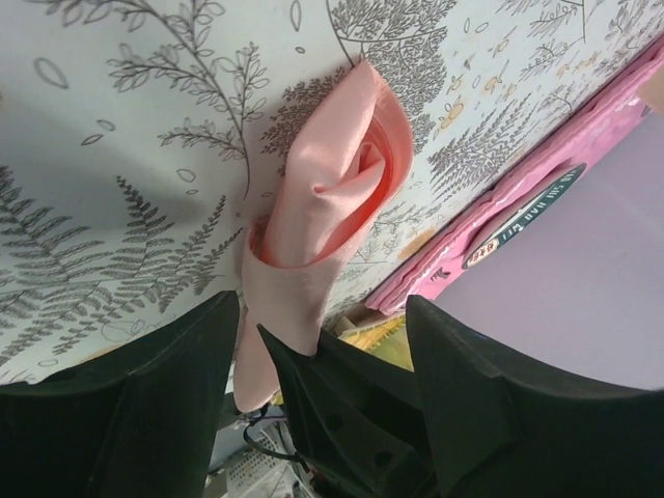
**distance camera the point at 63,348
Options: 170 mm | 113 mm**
170 mm

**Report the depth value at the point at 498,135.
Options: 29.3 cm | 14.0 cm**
29.3 cm

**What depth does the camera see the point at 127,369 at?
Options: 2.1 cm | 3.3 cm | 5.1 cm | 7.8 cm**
7.8 cm

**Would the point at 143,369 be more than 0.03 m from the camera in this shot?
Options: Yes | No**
Yes

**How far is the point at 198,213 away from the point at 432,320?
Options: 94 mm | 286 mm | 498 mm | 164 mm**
94 mm

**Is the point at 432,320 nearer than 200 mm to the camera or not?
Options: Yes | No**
Yes

